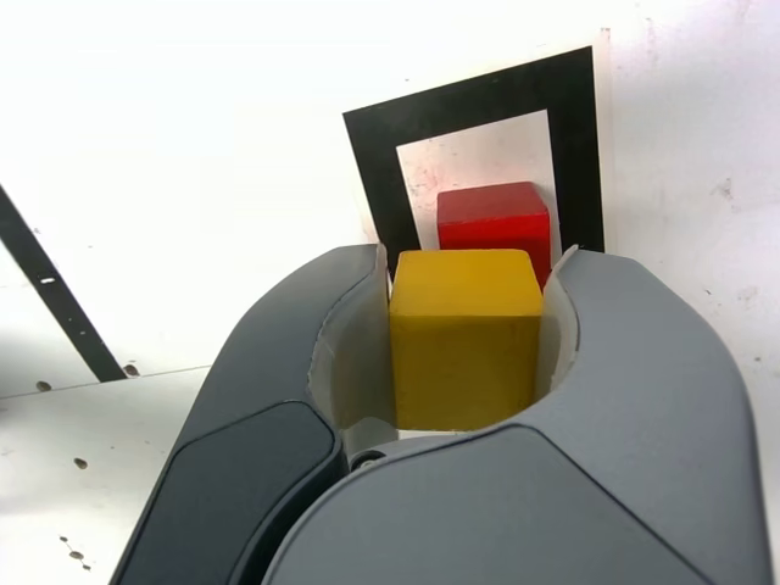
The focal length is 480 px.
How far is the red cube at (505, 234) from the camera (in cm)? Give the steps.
True size ~ 3.8 cm
Edge pixels: (439, 234), (550, 234)
Size in pixels = 550 - 439 = 111 px
Depth = focal length * true size / size in pixels = 480 * 3.8 / 111 = 16.4 cm
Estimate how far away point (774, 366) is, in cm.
22.8
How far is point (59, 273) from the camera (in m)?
0.246
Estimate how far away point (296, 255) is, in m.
0.227
